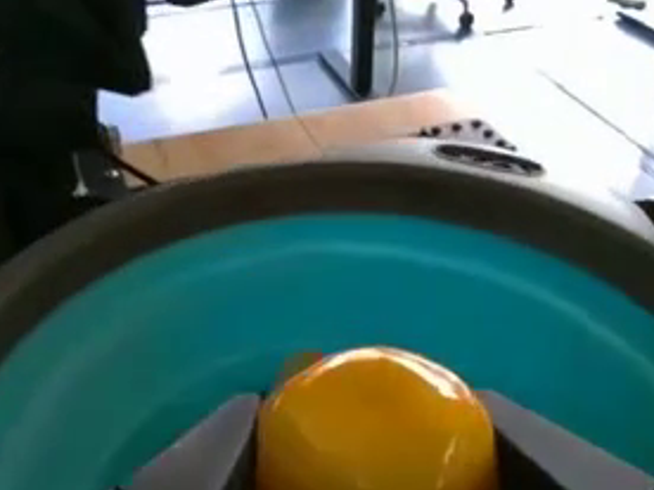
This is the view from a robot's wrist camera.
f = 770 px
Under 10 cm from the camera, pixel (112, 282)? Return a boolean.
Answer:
False
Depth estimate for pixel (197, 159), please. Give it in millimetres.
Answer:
~685 mm.
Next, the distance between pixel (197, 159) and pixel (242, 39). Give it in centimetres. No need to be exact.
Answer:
~254 cm.
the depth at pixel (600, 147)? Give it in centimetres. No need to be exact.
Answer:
~245 cm.
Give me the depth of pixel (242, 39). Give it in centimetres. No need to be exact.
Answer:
~311 cm.
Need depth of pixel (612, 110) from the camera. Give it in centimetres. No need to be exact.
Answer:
~266 cm.
